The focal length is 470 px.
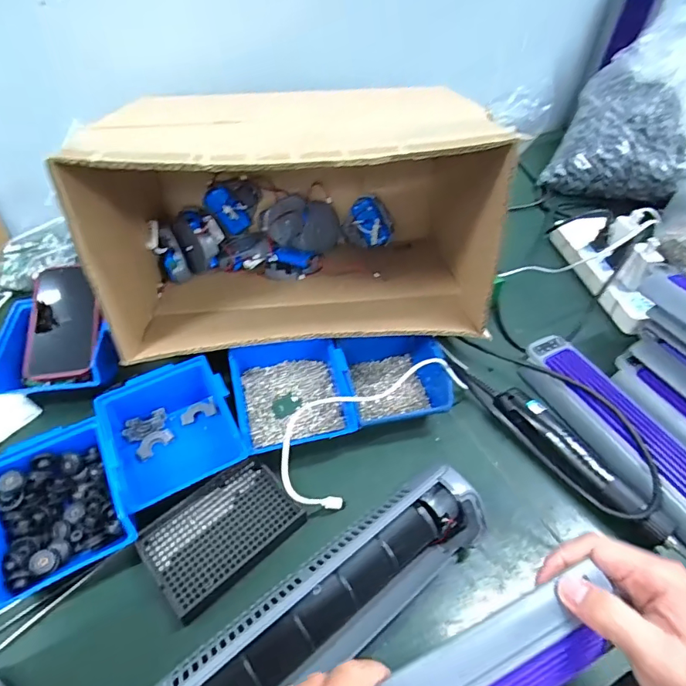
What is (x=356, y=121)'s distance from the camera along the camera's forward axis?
0.542 meters

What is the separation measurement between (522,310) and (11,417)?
66.1cm

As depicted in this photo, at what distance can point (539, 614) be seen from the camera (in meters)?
0.296

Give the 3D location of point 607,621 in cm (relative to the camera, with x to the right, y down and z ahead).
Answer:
(15.1, 15.9, 26.7)

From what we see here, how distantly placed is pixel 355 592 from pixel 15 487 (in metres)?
0.329

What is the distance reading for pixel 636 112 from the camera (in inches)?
30.95

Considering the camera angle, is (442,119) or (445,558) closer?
(445,558)

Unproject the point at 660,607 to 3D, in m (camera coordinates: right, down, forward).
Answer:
(0.191, 0.159, 0.281)

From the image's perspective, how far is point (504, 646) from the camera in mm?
292

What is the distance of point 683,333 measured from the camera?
1.736 feet

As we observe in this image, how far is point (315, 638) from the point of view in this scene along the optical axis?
353 mm

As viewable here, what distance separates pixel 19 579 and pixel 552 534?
0.483 metres

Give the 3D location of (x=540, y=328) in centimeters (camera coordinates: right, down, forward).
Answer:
(27.4, -2.0, 64.9)

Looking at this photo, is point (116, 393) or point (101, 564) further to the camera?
point (116, 393)

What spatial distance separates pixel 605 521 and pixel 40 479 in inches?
21.75

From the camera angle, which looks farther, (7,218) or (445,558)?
(7,218)

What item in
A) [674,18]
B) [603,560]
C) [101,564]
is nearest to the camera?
[603,560]

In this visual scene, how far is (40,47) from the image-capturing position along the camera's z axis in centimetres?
81.1

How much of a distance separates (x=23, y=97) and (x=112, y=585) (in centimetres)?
81.4

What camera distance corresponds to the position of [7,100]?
0.781 metres

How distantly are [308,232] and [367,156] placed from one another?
0.960ft

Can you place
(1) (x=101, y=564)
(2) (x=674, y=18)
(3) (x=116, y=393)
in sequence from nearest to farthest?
(1) (x=101, y=564), (3) (x=116, y=393), (2) (x=674, y=18)

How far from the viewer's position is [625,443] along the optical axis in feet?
1.639
